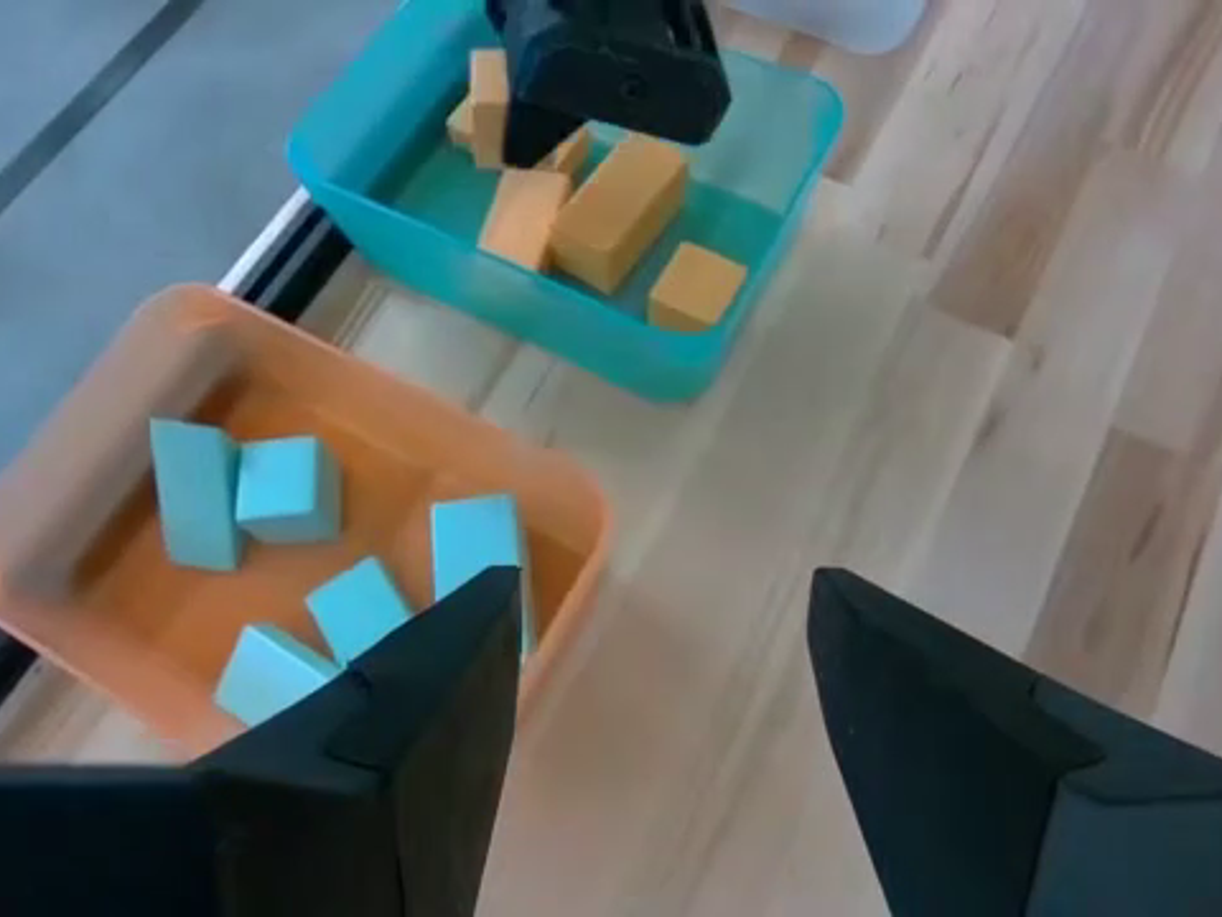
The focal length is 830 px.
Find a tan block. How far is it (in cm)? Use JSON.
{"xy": [617, 215], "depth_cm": 33.1}
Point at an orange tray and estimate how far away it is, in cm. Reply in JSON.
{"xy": [57, 564], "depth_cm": 29.7}
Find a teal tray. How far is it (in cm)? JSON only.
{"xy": [398, 187], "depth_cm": 37.6}
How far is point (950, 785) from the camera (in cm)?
7.2
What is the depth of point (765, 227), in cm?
35.9
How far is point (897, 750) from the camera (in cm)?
8.2
